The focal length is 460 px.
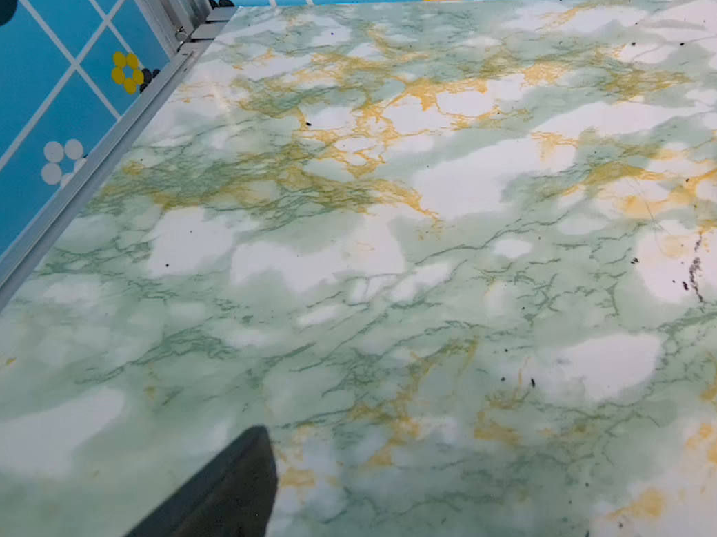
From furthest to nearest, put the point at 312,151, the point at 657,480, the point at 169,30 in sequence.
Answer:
the point at 169,30 > the point at 312,151 > the point at 657,480

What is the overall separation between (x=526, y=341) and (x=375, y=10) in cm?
30.3

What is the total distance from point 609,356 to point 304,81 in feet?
0.86

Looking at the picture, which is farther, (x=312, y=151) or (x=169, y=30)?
(x=169, y=30)

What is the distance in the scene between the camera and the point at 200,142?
315mm

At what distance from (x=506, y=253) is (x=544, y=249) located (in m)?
0.02

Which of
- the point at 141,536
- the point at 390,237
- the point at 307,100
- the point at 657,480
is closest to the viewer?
the point at 141,536

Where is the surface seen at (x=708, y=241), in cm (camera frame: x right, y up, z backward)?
(16.4, 0.9, -18.7)

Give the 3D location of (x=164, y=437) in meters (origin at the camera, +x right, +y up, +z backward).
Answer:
(-0.068, -0.057, -0.212)

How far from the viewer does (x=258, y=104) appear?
327 millimetres

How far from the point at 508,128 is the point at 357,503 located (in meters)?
0.19

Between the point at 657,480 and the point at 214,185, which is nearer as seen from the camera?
the point at 657,480

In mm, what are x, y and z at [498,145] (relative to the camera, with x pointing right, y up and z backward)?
(80, 67, -254)

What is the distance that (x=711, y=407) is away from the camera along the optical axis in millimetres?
154

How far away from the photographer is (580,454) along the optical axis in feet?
0.53

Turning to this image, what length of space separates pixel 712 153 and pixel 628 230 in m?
0.08

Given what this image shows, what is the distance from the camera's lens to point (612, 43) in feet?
0.94

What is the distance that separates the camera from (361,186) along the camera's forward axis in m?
0.26

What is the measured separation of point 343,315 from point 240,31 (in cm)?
28.0

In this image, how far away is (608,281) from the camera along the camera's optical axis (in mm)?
192

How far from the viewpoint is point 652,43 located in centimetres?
27.4

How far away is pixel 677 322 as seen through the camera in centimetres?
17.3

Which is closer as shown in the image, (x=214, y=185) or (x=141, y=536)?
(x=141, y=536)
